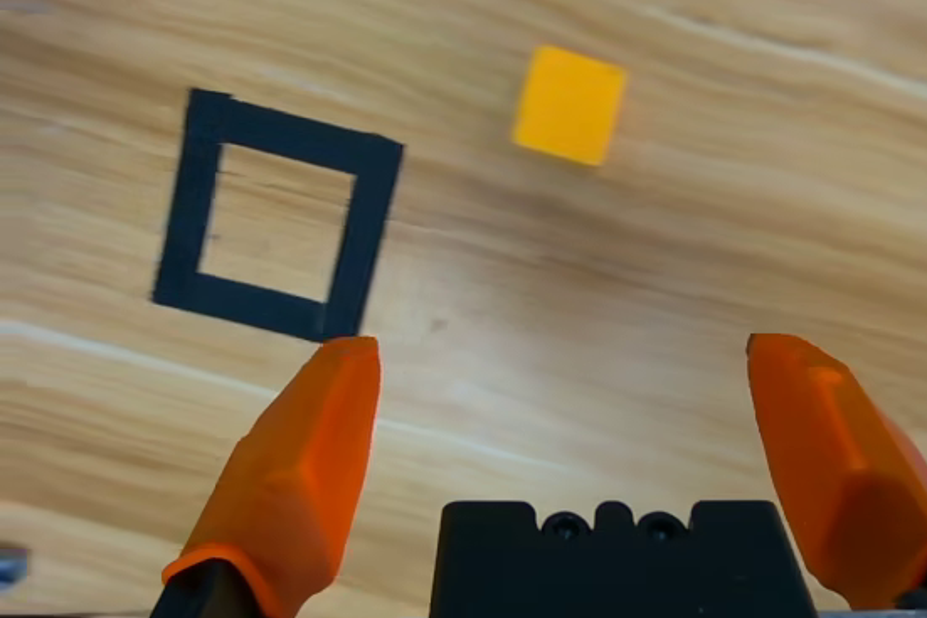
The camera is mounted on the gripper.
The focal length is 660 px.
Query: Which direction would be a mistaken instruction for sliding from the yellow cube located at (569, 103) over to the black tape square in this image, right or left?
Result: Right.
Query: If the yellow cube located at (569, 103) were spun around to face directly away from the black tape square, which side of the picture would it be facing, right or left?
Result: Right.
